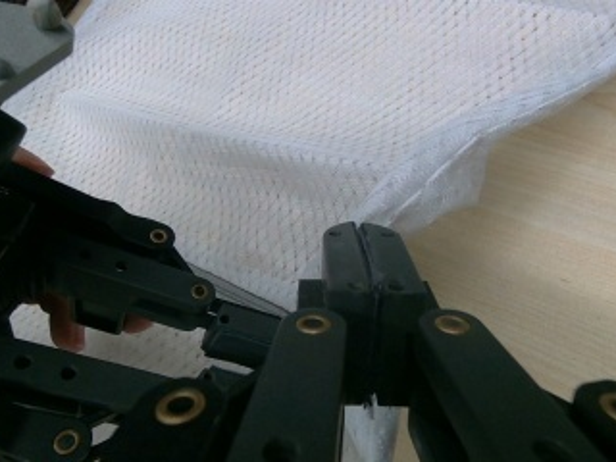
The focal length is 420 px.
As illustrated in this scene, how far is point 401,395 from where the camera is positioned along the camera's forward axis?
0.08 metres

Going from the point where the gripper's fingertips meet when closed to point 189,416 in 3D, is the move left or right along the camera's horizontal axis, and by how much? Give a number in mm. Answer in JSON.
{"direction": "left", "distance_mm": 28}

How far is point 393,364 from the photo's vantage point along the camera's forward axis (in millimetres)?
76

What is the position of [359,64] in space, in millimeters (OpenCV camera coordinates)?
(29, -93, 231)

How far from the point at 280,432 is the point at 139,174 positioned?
9.30 inches

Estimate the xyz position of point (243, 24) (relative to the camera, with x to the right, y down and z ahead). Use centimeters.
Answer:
(-4.2, -13.6, 27.6)

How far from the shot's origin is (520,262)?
0.550 ft

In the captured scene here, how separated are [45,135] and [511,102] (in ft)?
0.99

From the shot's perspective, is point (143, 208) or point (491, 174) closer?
point (491, 174)

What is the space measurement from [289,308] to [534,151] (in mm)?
130

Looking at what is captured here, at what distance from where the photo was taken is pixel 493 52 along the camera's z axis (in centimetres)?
20.5

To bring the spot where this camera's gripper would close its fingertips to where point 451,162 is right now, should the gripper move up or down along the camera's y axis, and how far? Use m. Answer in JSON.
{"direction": "up", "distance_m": 0.033}

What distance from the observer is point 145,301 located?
0.13m

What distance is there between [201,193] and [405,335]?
18.1 centimetres

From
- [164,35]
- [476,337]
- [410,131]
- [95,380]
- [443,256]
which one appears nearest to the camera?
[476,337]

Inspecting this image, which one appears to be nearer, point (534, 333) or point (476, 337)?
point (476, 337)

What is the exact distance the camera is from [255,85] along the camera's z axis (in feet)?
0.82

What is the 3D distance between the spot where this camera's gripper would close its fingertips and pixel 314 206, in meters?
0.10

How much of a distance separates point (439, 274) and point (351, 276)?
10.6 centimetres

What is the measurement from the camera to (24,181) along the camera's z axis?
0.12 m

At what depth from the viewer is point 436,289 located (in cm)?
17.5

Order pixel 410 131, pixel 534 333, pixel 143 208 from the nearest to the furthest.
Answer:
pixel 534 333 → pixel 410 131 → pixel 143 208

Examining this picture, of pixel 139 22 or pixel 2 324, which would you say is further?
pixel 139 22

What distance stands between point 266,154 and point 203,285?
108 mm

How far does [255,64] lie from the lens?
25.8 centimetres

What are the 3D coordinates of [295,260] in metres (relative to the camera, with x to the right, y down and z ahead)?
(-0.006, 0.014, 0.200)

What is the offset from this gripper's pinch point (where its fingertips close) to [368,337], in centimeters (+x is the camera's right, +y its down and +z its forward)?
(-0.1, 1.4, -3.3)
